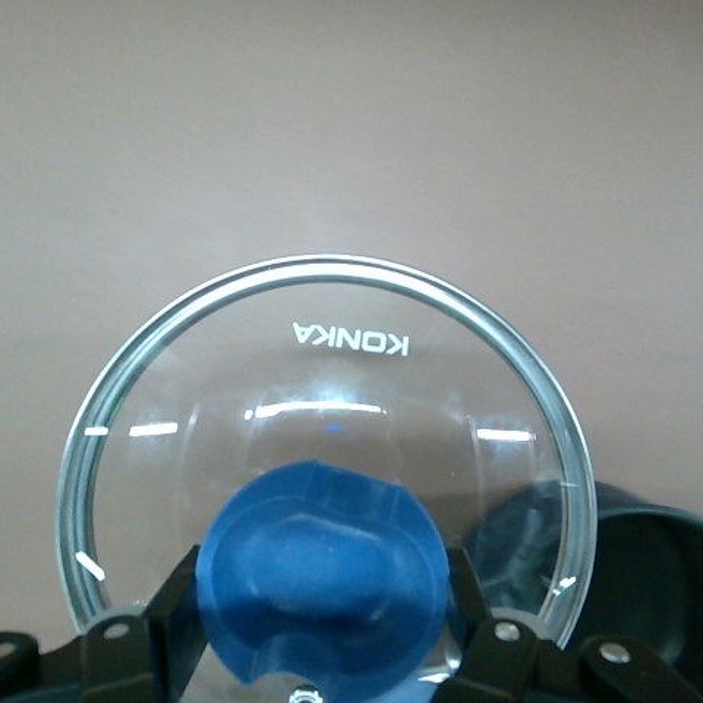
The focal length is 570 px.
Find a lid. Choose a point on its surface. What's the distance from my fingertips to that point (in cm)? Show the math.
Where the fingertips would meet: pixel (327, 572), depth ~ 16.4 cm
Lid: pixel (356, 365), depth ~ 19.1 cm
Forward = object depth - fingertip depth = 19.1 - 16.4 = 2.7 cm
Right of the fingertips ~ 0.8 cm
Down from the fingertips ~ -6.0 cm
Total distance = sqrt(forward**2 + right**2 + down**2) = sqrt(2.7**2 + 0.8**2 + (-6.0)**2) = 6.6 cm
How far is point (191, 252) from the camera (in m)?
0.344
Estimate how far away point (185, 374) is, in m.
0.235
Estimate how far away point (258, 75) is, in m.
0.345
